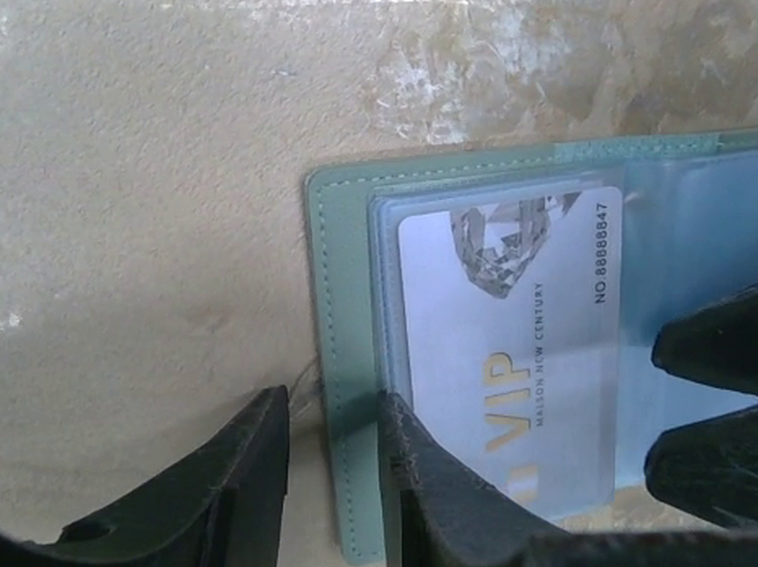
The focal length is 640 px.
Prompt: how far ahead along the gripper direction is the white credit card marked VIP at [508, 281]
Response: Approximately 2.2 centimetres.

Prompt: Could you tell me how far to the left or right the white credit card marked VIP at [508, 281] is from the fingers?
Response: 4.2 centimetres right, roughly.

